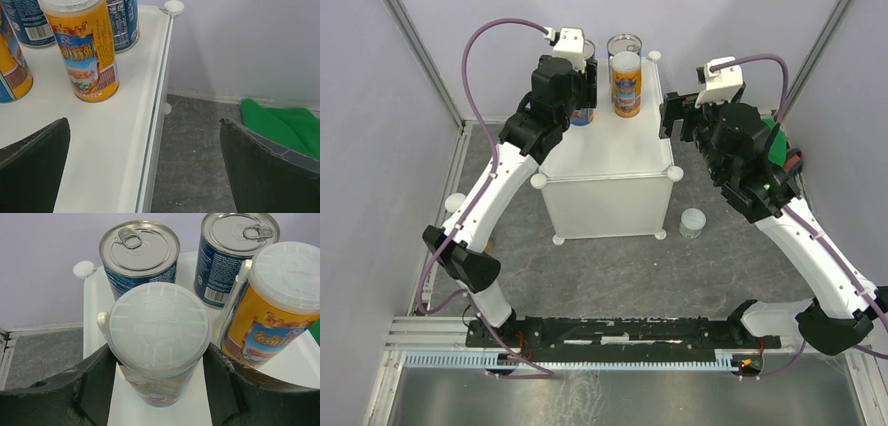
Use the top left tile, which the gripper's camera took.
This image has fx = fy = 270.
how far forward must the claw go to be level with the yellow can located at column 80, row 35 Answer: 13.5 centimeters.
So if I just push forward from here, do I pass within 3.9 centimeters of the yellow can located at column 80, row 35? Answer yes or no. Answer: No.
